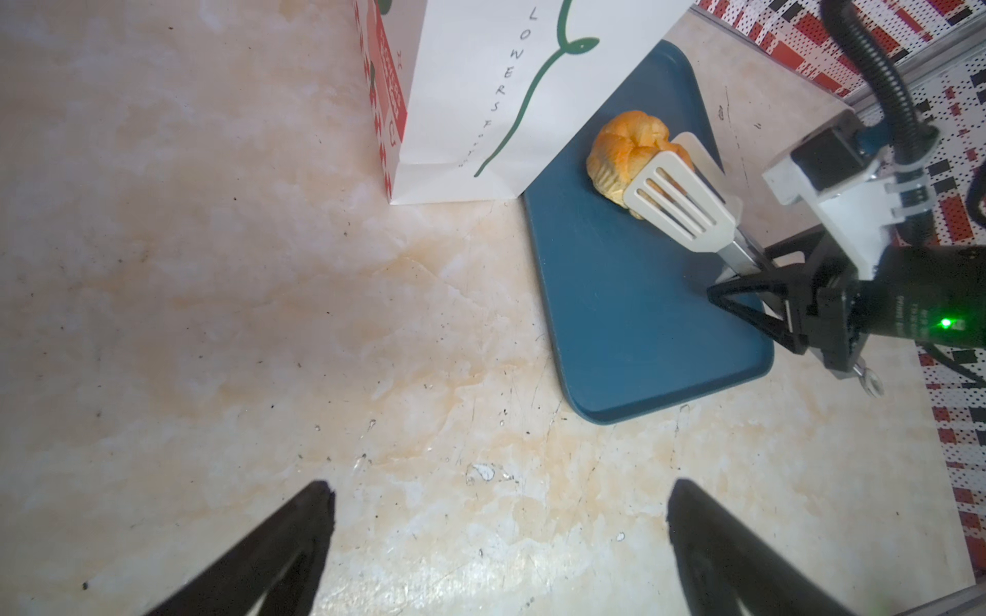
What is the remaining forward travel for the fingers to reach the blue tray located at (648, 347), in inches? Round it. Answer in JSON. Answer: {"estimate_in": 8}
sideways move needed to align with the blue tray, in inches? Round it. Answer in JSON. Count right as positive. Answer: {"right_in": 5}
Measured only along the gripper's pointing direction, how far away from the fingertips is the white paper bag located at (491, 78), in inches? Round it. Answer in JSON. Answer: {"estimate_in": 5}
